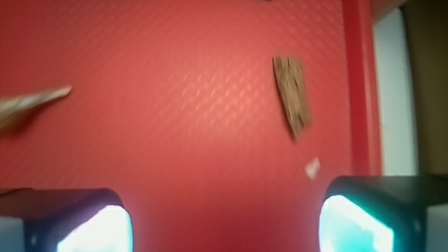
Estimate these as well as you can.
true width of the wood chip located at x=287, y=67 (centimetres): 1.9
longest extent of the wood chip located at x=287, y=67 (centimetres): 6.0
